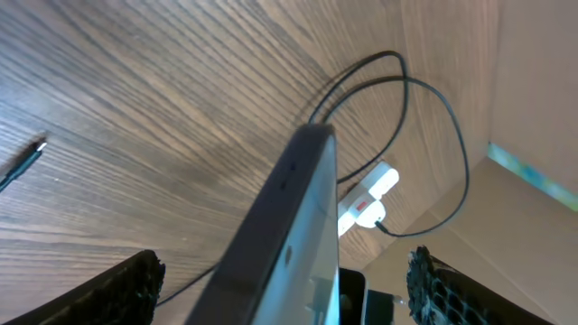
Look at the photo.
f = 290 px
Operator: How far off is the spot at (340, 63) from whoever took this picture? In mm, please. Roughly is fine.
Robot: 316
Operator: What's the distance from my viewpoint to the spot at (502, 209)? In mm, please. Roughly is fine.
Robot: 721
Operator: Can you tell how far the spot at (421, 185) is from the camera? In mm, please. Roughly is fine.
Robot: 668
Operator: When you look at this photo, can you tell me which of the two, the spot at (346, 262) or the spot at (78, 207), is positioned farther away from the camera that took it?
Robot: spot at (346, 262)
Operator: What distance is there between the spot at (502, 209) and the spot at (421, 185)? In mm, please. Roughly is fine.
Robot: 243
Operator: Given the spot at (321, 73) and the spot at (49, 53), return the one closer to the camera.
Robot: spot at (49, 53)
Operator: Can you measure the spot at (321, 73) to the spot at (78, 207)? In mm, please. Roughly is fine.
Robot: 265
